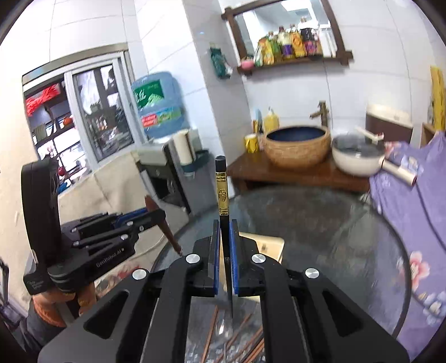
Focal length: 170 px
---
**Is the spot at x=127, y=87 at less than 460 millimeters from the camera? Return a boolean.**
False

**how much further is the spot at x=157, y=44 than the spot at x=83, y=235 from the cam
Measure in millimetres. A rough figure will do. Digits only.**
699

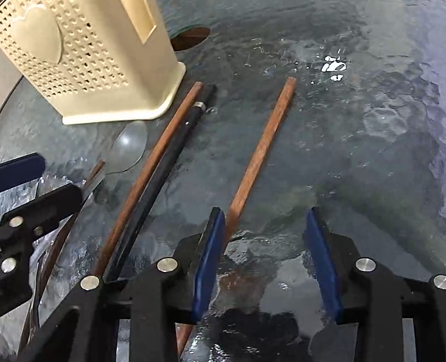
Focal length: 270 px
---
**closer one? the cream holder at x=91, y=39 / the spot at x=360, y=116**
cream holder at x=91, y=39

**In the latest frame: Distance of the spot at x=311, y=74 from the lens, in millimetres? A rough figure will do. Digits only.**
175

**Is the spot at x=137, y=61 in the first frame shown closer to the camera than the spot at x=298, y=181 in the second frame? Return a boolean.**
False

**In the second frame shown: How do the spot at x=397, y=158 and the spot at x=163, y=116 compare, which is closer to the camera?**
spot at x=397, y=158

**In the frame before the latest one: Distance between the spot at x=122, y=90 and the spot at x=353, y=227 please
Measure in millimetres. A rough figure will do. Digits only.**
1421

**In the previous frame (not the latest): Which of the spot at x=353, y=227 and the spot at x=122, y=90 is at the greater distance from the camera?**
spot at x=122, y=90

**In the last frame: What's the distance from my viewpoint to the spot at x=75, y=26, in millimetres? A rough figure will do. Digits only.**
118

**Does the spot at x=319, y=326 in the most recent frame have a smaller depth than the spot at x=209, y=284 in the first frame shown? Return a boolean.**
False

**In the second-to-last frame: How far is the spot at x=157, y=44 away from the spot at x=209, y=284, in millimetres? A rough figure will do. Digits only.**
1310

